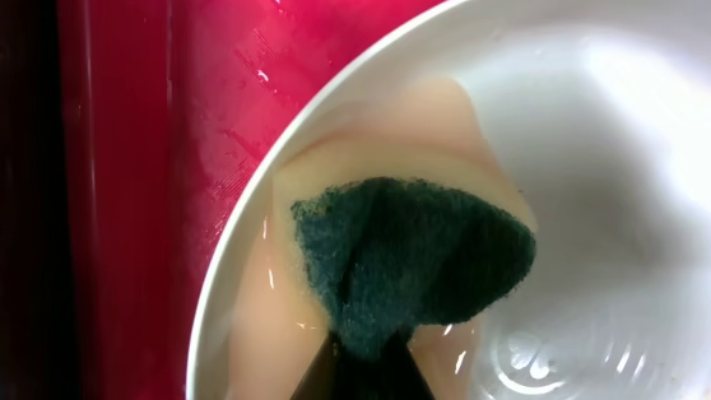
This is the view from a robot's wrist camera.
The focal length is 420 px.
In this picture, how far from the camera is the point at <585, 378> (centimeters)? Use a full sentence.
The distance between the lens and the point at <585, 378> is 11.6cm.
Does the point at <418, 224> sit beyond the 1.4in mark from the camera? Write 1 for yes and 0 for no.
1
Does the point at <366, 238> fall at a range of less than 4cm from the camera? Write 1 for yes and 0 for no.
0
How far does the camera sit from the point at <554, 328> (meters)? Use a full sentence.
Seen from the camera, the point at <554, 328> lies at a depth of 0.112m.
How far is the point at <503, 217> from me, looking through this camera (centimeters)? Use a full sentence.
Measured from the camera, the point at <503, 217> is 9.6cm away.
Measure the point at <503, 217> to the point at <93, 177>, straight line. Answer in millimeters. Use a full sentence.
Going straight from the point at <503, 217> to the point at <93, 177> covers 90mm.
